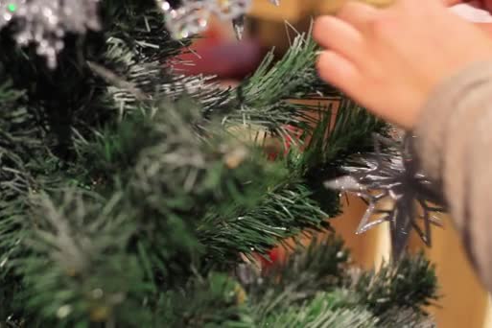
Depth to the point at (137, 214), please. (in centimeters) 59.6
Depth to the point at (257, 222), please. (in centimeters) 79.9
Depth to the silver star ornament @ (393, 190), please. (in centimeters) 75.2
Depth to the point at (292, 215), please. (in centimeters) 80.2
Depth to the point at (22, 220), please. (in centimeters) 67.5
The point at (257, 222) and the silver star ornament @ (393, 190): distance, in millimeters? 121
